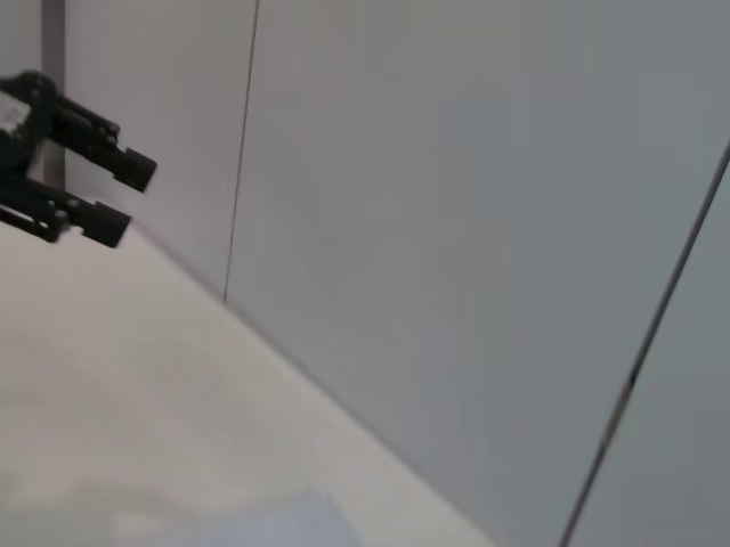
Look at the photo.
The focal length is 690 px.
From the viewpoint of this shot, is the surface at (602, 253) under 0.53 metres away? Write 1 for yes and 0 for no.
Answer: 1
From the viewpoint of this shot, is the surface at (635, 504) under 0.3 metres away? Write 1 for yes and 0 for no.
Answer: 0
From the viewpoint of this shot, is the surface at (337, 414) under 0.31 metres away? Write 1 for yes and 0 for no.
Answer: 0
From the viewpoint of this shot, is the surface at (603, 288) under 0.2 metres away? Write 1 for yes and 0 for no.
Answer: 0
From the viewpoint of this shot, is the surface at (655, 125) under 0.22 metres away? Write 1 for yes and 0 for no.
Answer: 0
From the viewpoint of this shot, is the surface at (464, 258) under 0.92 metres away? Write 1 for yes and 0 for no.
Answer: 1
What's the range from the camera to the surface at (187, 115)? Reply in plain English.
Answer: Relative to the camera, the surface at (187, 115) sits at a depth of 0.671 metres.
